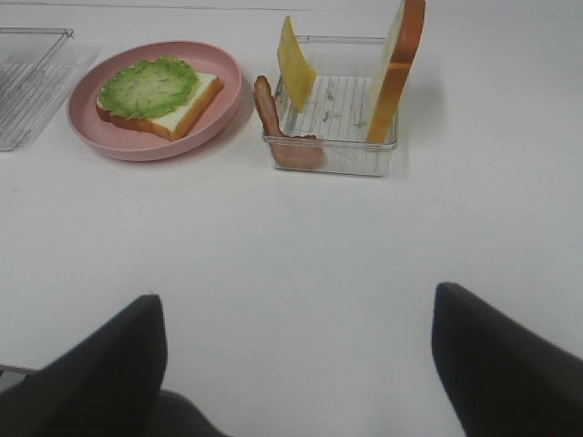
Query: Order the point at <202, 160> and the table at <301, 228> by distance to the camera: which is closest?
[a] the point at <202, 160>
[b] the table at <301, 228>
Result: b
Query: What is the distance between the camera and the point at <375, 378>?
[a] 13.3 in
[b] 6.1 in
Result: a
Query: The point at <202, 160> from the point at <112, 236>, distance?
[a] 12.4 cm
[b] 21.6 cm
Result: a
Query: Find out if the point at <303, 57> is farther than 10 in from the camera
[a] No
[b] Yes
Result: b
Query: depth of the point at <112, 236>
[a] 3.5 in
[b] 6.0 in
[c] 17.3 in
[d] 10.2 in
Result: c
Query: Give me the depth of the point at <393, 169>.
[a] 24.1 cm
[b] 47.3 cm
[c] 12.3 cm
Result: b
